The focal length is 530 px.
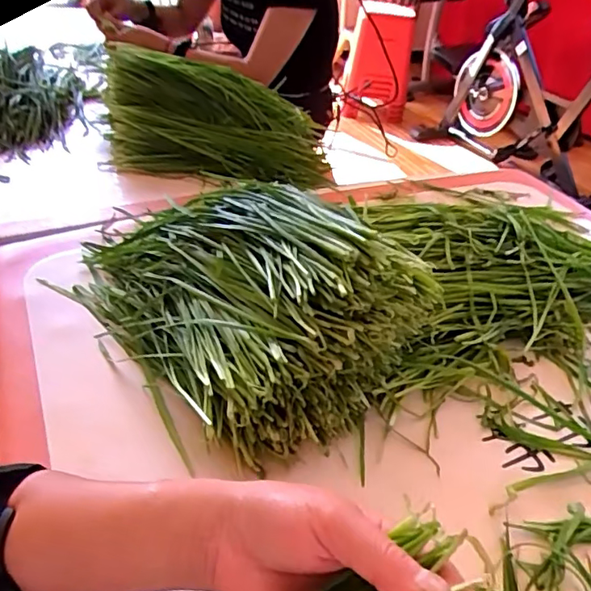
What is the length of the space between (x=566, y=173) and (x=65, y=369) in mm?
2680

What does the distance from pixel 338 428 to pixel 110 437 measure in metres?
0.179

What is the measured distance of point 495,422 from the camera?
447 mm

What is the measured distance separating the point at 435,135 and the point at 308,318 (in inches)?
101.77

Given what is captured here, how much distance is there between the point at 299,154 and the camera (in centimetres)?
78.1

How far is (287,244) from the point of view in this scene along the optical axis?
42.1 cm

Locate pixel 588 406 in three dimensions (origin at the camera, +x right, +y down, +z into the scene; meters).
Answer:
(0.261, 0.099, 0.474)

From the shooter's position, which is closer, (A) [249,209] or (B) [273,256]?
(B) [273,256]

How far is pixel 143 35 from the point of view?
1029 mm

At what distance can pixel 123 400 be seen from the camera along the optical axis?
0.444 meters

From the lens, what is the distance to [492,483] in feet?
1.314

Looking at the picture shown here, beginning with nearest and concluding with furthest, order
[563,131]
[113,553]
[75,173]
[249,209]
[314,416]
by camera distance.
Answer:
[113,553]
[314,416]
[249,209]
[75,173]
[563,131]

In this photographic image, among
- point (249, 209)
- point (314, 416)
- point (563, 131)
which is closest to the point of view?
point (314, 416)

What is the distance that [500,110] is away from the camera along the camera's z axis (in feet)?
8.527

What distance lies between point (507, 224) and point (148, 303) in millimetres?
390

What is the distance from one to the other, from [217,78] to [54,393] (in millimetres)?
534

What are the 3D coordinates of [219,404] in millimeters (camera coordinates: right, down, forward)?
(-58, 83, 406)

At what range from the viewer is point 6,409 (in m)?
0.441

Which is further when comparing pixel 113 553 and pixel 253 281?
pixel 253 281

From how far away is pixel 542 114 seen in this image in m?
2.477

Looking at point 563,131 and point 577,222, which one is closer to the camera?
point 577,222

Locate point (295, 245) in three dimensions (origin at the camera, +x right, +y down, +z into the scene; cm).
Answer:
(0.0, -3.9, 41.5)

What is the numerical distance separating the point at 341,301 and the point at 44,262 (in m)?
0.342
